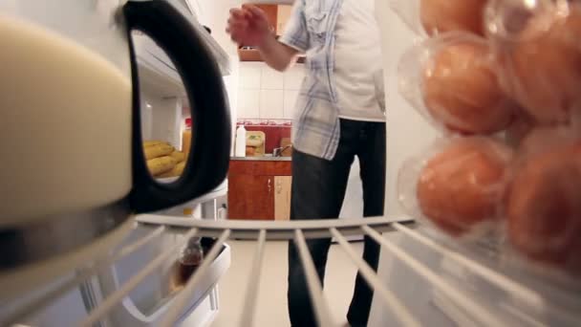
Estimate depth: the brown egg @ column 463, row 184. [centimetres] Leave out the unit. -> 16.1
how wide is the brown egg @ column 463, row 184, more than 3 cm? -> yep
